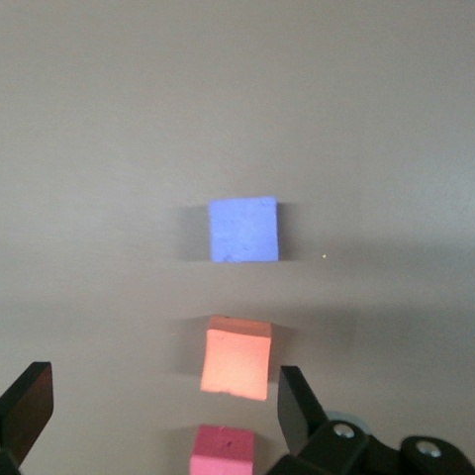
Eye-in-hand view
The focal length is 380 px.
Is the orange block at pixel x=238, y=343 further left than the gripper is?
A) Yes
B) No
B) No
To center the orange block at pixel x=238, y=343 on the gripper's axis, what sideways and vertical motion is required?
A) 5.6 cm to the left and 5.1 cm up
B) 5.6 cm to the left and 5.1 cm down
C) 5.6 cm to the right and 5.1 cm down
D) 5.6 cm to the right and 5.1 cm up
C) 5.6 cm to the right and 5.1 cm down
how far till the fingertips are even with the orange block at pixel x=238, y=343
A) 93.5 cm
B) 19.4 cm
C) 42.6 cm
B) 19.4 cm
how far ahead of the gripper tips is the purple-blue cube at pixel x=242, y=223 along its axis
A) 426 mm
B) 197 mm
B) 197 mm
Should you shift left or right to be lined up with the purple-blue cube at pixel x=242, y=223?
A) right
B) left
A) right
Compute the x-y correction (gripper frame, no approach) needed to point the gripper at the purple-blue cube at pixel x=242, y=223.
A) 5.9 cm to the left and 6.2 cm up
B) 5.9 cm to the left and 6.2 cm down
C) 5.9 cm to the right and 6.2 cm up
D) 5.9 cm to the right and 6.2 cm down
C) 5.9 cm to the right and 6.2 cm up
